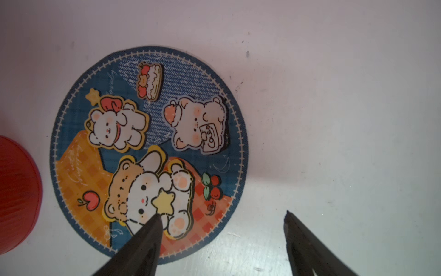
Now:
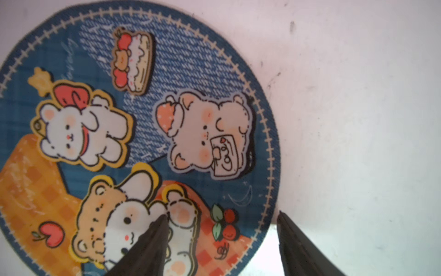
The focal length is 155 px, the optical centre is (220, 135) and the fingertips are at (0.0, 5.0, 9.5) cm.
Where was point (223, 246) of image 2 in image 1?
[211, 204]
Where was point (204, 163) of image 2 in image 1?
[196, 143]
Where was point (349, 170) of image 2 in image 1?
[297, 143]
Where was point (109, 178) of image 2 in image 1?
[132, 157]
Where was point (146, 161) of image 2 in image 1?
[157, 144]
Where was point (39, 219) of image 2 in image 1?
[83, 189]
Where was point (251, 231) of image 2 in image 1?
[231, 192]
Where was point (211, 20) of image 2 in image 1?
[197, 53]
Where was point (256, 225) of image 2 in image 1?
[234, 187]
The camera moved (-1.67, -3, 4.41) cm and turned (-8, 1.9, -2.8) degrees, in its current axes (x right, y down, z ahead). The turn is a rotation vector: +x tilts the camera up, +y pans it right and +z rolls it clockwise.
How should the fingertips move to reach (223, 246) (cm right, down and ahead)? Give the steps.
Match in image 1: (211, 204)
Lens distortion: small
Without the rotation = (211, 204) rotated by (8, -1.9, 2.8) degrees = (204, 179)
Disparity in y = 179 - 246 = -67 px
Pixels from centre = 179 - 135 = 44 px
Depth = (focal length * move down - pixels from centre * move ahead) / disparity = (155 * (-3) - 44 * 4.41) / (-67) = (-465 - 194.04) / (-67) = -659.04 / (-67) = 9.8 cm
Right of the camera ~ 0.2 cm
Down from the camera ~ 6.6 cm
Offset = (right, down, depth) - fingertips = (0.2, 6.6, 9.8) - (0.0, 5.0, 9.5) = (0.2, 1.6, 0.3) cm
Would the fingertips close on that exact spot? maybe
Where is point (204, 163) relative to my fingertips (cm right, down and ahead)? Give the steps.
Match in image 1: (196, 143)
Lens distortion: small
Without the rotation = (196, 143) rotated by (8, -1.9, 2.8) degrees = (191, 120)
Disparity in y = 120 - 163 = -43 px
Pixels from centre = 120 - 135 = -15 px
Depth = (focal length * move down - pixels from centre * move ahead) / disparity = (155 * (-3) - (-15) * 4.41) / (-43) = (-465 - (-66.15)) / (-43) = -398.85 / (-43) = 9.3 cm
Right of the camera = (x - centre x) * depth / focal length = (204 - 220) * 9.3 / 155 = -1.0 cm
Down from the camera = (y - centre y) * depth / focal length = (163 - 135) * 9.3 / 155 = 1.7 cm
Offset = (right, down, depth) - fingertips = (-1.0, 1.7, 9.3) - (0.0, 5.0, 9.5) = (-1.0, -3.3, -0.2) cm
Would the fingertips close on that exact spot? no
